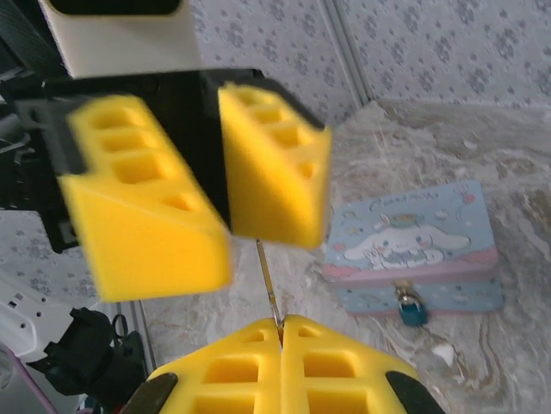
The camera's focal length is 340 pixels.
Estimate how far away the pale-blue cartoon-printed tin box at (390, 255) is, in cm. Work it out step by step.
Real size ≈ 16.8 cm
Edges: (325, 263), (494, 244)
Apparent size = sqrt((494 - 325)^2 + (263 - 244)^2) = 170 px
Distance = focal length * real size / apparent size = 340 * 16.8 / 170 = 33.6 cm
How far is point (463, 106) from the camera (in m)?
0.613
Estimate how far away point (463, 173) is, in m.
0.489
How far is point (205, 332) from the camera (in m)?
0.502
